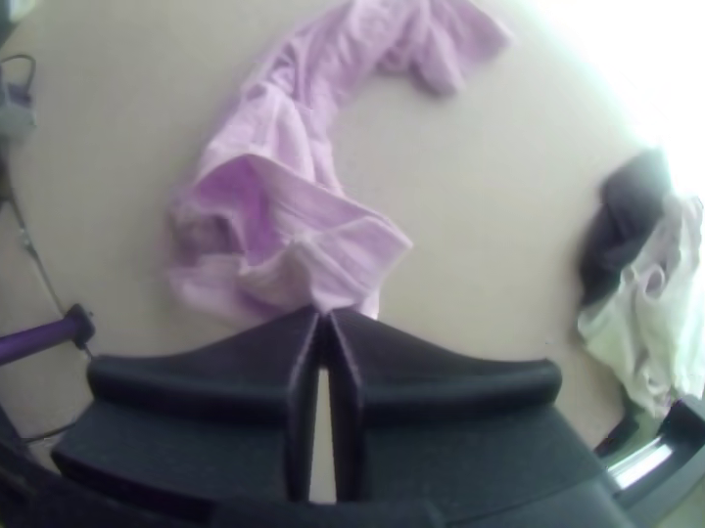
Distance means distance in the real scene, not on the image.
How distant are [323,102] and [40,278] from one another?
0.445 meters

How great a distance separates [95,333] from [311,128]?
35.9 centimetres

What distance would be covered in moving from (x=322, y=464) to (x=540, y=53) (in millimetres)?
544

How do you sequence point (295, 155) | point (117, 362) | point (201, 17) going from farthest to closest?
point (201, 17), point (295, 155), point (117, 362)

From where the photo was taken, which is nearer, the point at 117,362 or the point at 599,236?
the point at 117,362

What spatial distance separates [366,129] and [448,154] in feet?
0.278

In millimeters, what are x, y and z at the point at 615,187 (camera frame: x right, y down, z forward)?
(320, -79, 306)

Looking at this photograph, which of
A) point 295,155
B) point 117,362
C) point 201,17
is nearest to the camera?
point 117,362

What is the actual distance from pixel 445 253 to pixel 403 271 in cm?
4.4

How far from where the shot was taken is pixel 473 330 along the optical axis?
1.074 feet

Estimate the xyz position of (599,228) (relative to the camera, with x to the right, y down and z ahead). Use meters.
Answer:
(0.287, -0.031, 0.311)

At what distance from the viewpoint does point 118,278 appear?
12.46 inches

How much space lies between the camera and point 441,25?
27.2 cm

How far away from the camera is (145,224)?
0.311 metres

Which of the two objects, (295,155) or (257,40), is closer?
(295,155)

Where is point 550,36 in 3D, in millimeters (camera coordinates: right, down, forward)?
(259, -272, 294)

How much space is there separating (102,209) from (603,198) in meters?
0.593

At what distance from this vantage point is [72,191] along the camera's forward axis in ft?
0.999

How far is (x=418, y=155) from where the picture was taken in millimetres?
309

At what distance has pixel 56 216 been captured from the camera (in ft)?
1.009

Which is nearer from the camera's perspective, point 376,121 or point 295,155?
point 295,155

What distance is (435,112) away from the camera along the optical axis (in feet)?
0.999

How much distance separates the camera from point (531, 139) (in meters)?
0.308
